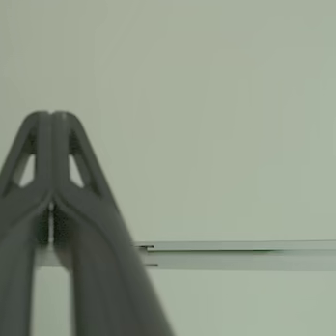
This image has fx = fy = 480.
The distance between the lens and the spot at (205,159) is 757 mm.
Between the spot at (295,321) and the spot at (304,128), the one that comes first in depth is the spot at (304,128).
In this image, the depth of the spot at (202,132) is roughly 721 mm.
The segment joining the spot at (304,128) and the spot at (75,104) has a length of 318 mm.
